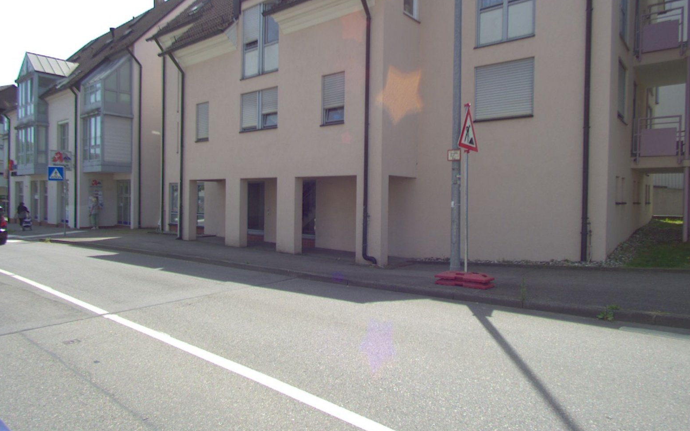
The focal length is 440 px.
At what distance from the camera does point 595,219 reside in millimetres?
9585

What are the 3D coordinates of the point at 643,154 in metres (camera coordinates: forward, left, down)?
(11.83, -7.93, -1.59)

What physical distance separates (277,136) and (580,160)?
8090 millimetres

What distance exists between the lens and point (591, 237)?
9.63 meters

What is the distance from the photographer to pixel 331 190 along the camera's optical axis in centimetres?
1424

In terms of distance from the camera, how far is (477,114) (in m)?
11.2

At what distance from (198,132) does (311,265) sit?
357 inches

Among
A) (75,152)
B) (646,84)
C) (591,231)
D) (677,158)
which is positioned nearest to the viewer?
(591,231)

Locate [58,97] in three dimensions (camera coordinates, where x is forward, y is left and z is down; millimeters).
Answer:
(24864, 16452, -6582)

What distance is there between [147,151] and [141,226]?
3.94 meters

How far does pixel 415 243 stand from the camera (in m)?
12.4

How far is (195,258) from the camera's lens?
35.9 ft

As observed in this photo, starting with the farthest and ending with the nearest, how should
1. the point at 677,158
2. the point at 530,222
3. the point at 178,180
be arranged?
1. the point at 178,180
2. the point at 677,158
3. the point at 530,222

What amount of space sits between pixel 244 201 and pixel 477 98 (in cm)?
797

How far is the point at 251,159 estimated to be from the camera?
1408 cm

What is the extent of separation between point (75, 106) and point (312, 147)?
699 inches

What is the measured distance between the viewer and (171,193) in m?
20.7

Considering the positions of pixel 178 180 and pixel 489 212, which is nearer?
pixel 489 212

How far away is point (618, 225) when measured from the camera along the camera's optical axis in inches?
413

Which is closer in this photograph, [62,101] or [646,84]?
[646,84]

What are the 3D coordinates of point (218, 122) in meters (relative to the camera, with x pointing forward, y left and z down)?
(15.09, 4.37, -3.14)

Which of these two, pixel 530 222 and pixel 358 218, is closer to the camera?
pixel 530 222

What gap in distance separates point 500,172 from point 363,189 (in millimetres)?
3386
